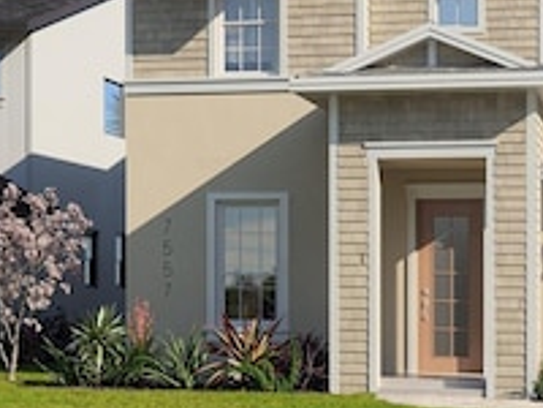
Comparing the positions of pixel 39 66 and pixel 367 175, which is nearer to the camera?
pixel 367 175

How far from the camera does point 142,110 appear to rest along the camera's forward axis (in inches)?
685

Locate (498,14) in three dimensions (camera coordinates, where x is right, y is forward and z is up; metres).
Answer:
(3.34, 16.00, 2.81)

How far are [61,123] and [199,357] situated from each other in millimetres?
9104

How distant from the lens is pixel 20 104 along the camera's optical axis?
23.0 m

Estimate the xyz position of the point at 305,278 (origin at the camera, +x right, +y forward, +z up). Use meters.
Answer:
(0.52, 16.44, -1.09)

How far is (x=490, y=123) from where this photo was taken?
14.1 m

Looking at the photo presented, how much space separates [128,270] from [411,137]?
17.2ft

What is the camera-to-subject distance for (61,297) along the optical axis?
2290 cm

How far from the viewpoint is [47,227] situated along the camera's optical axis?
59.3 feet

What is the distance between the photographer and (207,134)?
17.1 meters

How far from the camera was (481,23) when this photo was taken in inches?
633

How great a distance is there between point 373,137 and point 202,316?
4.16 meters

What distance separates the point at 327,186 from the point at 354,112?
1798 millimetres

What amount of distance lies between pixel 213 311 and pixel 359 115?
403 centimetres

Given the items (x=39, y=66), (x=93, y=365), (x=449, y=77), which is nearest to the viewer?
(x=449, y=77)

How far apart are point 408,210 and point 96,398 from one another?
192 inches

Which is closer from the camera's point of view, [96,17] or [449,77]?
[449,77]

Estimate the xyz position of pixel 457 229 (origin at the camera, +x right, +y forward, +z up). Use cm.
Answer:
(268, 1585, -38)

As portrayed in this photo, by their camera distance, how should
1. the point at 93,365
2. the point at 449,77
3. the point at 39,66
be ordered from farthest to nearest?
the point at 39,66 → the point at 93,365 → the point at 449,77

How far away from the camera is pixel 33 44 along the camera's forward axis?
902 inches

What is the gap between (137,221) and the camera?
17.4 meters

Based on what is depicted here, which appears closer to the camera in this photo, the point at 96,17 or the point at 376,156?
the point at 376,156
